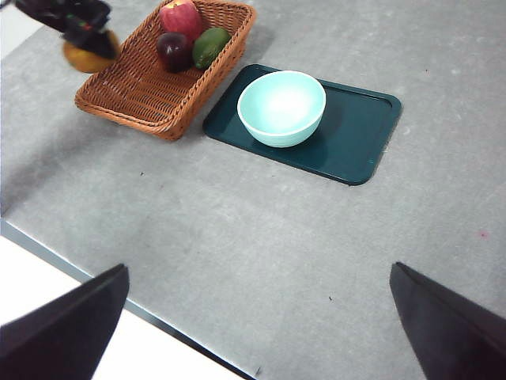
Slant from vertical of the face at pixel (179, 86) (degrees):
89
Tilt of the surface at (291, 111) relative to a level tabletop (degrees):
29
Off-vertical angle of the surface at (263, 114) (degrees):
48
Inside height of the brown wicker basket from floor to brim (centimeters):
5
